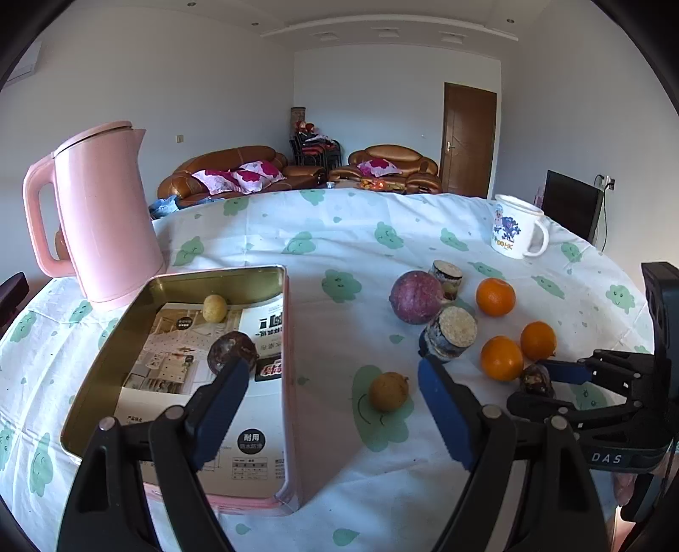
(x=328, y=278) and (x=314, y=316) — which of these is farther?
(x=328, y=278)

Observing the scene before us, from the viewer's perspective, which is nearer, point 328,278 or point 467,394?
point 467,394

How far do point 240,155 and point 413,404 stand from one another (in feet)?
10.853

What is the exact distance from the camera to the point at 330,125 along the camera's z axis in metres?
3.801

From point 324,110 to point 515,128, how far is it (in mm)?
3075

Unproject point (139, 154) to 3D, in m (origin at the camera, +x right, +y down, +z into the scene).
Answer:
(-1.839, -1.294, 1.708)

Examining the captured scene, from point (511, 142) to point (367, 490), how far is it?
161.17 inches

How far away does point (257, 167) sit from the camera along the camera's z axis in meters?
2.703

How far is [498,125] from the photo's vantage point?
114.06 inches

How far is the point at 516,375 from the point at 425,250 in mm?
252

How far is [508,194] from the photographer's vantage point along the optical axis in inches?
112.34

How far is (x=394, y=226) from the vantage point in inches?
16.66

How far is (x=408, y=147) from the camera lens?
3.605 m

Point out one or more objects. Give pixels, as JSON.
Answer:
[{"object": "similar dark fruit", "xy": [231, 350]}, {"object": "pink kettle", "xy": [102, 212]}, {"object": "pink tin", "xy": [293, 382]}]

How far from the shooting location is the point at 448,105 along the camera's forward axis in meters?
3.046

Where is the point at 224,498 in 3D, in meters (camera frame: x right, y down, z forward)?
(-0.044, 0.086, 0.074)

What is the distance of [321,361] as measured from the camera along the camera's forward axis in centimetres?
20.1

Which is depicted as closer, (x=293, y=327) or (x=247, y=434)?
(x=247, y=434)
